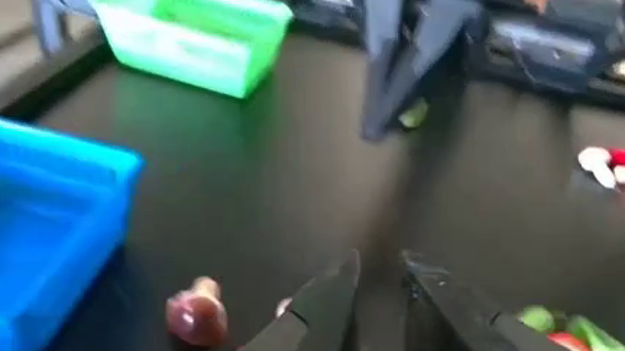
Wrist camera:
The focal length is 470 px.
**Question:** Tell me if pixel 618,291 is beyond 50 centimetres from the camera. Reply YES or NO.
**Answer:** NO

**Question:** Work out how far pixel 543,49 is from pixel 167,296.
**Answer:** 25.0 centimetres

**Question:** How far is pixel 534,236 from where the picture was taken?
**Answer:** 35.1 centimetres

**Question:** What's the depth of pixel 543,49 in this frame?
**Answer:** 25.4 centimetres

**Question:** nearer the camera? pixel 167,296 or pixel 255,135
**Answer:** pixel 167,296

